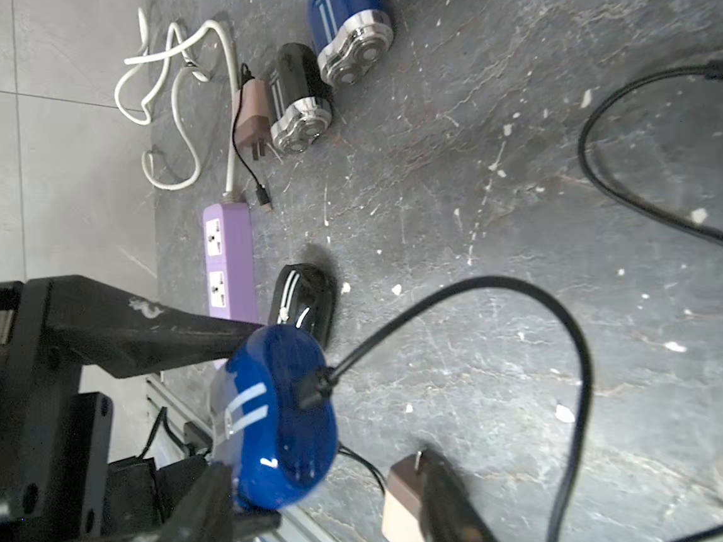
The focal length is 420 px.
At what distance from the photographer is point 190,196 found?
21.52 inches

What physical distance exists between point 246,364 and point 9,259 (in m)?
0.69

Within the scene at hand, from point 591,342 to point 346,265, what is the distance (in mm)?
172

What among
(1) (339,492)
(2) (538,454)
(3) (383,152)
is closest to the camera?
(2) (538,454)

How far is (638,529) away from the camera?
7.78 inches

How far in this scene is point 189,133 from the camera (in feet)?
1.75

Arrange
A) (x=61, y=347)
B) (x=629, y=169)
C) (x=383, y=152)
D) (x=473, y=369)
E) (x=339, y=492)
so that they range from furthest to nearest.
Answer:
(x=339, y=492) > (x=383, y=152) > (x=473, y=369) > (x=629, y=169) > (x=61, y=347)

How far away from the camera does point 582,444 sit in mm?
210

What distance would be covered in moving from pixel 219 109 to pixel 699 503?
48.2 cm

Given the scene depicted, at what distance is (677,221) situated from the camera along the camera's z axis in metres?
0.17

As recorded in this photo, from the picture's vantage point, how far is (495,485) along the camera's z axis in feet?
0.81

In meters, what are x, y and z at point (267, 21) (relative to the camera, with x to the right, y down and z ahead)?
(-0.088, -0.219, 0.376)

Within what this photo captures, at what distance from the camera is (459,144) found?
0.797 ft

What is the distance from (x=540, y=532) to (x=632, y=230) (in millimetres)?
148

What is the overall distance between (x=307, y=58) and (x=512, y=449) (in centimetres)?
27.7

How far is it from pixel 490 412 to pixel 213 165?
0.39 m

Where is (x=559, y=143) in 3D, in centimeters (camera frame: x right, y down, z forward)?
(9.3, -5.7, 20.4)

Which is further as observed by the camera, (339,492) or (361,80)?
(339,492)

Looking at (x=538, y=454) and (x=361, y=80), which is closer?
(x=538, y=454)

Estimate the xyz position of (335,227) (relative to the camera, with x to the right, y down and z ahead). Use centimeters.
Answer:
(-2.2, -3.3, 33.0)

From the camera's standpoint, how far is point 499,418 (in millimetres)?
241

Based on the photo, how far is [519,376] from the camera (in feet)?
0.76

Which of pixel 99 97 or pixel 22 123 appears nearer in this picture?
pixel 22 123
